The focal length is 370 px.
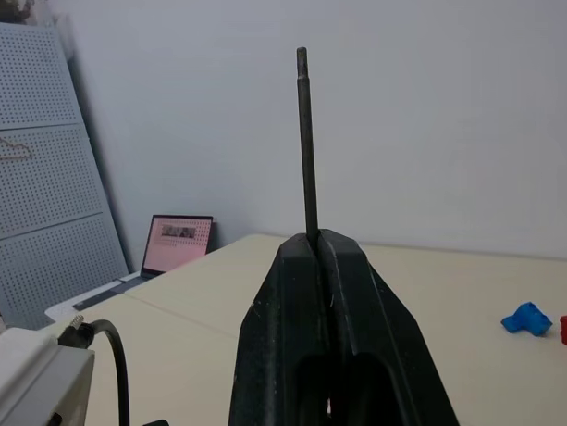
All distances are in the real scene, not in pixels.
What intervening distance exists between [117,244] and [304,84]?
1.450 meters

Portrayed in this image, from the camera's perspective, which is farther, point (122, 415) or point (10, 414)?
point (122, 415)

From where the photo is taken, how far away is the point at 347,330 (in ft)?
0.203

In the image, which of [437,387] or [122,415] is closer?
[437,387]

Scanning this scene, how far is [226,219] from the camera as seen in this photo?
0.994m

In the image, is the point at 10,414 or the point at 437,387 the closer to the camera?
the point at 437,387

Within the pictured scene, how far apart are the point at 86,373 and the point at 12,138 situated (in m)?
1.326

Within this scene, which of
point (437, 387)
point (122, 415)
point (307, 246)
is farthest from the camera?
point (122, 415)

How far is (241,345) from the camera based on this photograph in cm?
6.4

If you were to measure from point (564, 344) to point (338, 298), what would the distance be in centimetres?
45.3

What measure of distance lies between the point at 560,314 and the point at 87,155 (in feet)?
4.551

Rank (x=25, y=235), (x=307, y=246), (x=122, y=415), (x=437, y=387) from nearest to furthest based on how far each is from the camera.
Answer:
(x=437, y=387) → (x=307, y=246) → (x=122, y=415) → (x=25, y=235)

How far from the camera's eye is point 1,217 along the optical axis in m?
1.129

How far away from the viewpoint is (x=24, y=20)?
120.9cm

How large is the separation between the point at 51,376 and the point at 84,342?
45 mm

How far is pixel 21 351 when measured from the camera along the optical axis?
113mm

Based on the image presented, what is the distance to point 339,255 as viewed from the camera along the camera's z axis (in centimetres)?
7.7

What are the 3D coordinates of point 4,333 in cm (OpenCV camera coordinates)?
(-9.4, 4.0, 11.9)

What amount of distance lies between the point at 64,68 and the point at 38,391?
143.0 cm

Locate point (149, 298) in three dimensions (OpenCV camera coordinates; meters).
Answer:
(-0.256, 0.163, 0.687)

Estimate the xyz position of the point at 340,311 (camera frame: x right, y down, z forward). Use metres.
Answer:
(0.010, 0.018, 0.065)

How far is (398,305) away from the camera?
68 mm

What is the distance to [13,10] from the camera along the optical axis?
1.187m
